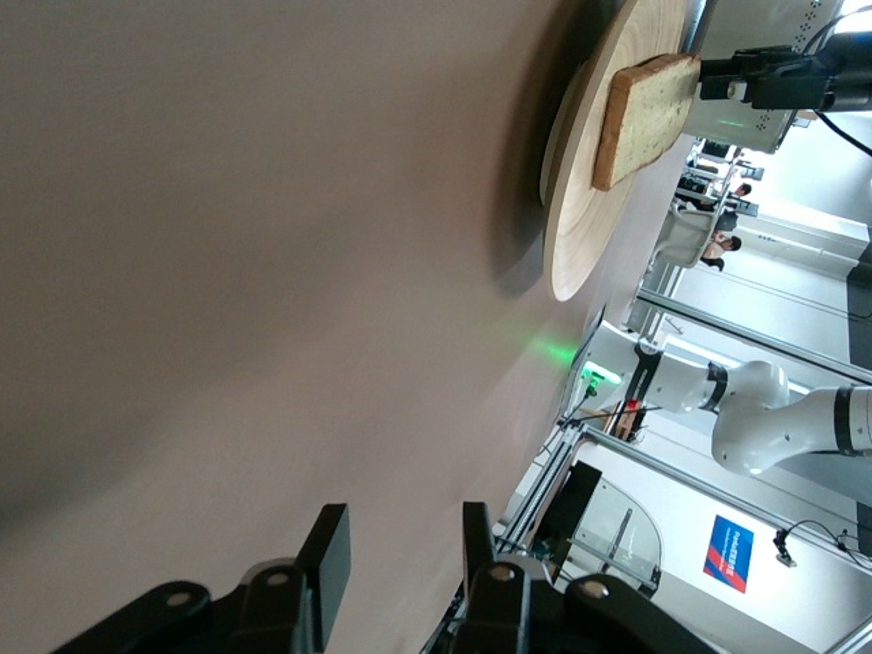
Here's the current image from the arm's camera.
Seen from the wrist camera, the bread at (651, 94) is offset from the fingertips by 0.190 metres to the right.
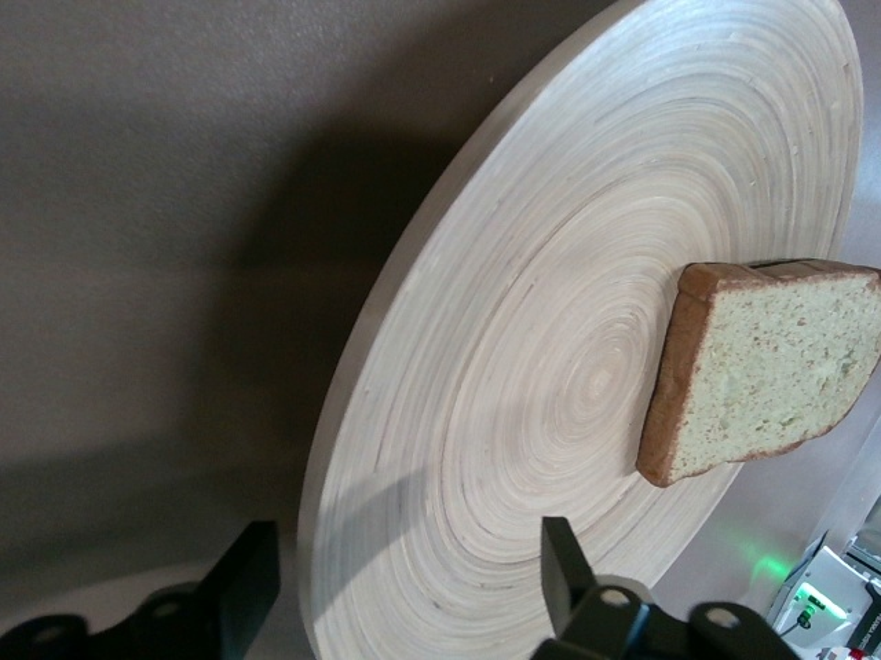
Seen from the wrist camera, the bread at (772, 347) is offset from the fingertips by 0.169 metres to the right.
